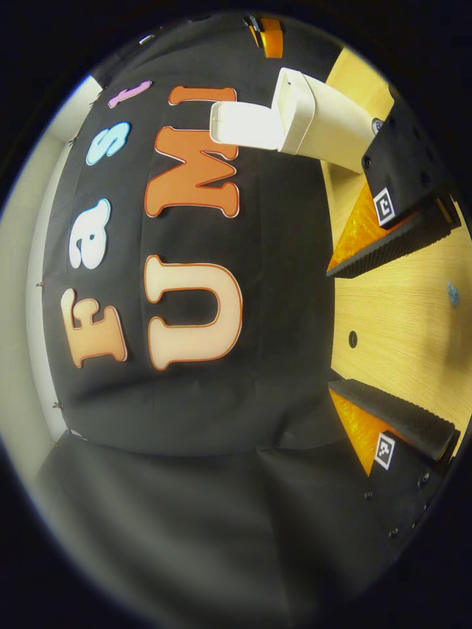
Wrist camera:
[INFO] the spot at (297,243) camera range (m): 0.61
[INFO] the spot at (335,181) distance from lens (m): 0.52
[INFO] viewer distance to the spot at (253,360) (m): 0.63
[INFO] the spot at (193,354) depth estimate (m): 0.60
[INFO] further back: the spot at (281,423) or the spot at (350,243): spot at (281,423)
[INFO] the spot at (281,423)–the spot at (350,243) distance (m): 0.59
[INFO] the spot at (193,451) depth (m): 0.53
